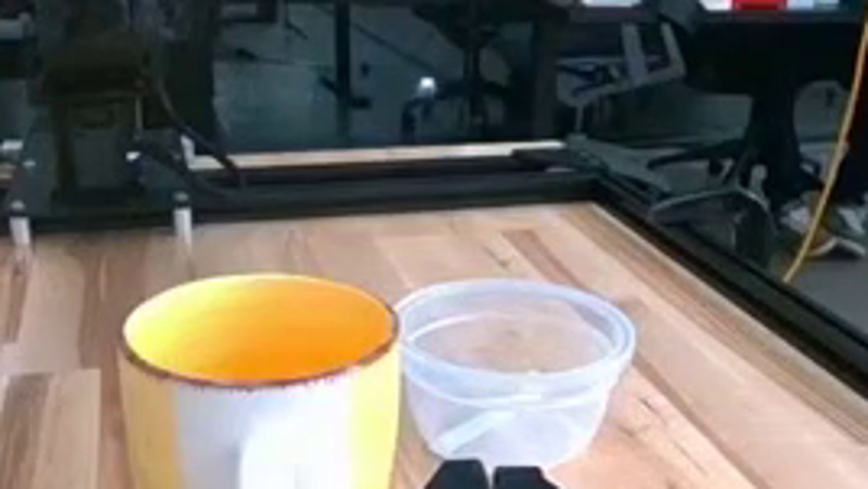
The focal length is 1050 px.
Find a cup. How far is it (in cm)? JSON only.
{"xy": [260, 354], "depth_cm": 34.7}
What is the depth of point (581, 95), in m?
3.279
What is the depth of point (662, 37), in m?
3.133
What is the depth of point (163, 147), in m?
0.744
